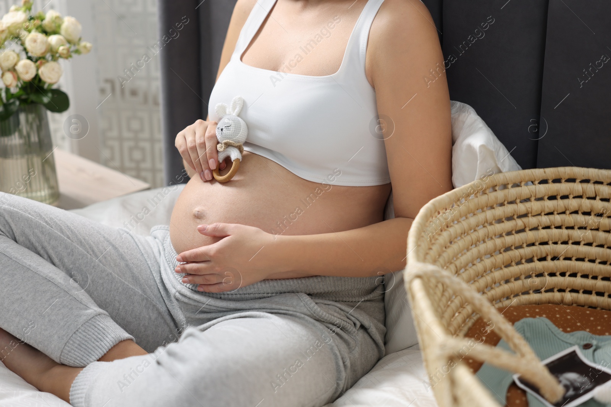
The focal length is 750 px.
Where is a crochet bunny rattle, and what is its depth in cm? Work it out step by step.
Pixel: (230, 137)
Edge pixels: (227, 181), (233, 97)
Apparent size = √((233 − 227)² + (181 − 97)²) = 84 px
Real size ≈ 14.9 cm
Distance from the camera = focal length × real size ÷ apparent size = 750 × 14.9 ÷ 84 = 133.0 cm
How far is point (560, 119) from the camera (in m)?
1.273
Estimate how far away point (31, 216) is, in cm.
125.1
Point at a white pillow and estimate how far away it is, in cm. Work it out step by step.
Pixel: (465, 170)
Edge pixels: (386, 351), (483, 121)
Apparent size = √((483 − 386)² + (351 − 121)²) = 250 px
Real size ≈ 41.8 cm
Distance from the camera = focal length × real size ÷ apparent size = 750 × 41.8 ÷ 250 = 125.4 cm
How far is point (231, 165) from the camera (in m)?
1.360
